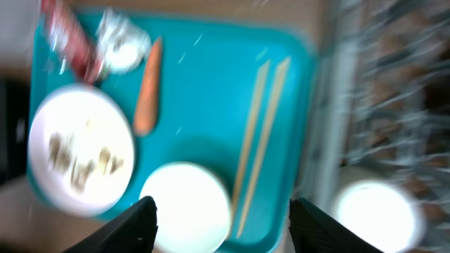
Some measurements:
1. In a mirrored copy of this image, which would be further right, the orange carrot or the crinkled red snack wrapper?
the crinkled red snack wrapper
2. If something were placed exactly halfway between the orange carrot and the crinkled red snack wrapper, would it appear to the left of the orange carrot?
yes
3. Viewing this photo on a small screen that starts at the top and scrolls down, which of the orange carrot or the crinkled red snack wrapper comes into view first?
the crinkled red snack wrapper
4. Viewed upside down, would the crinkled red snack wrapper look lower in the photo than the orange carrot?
yes
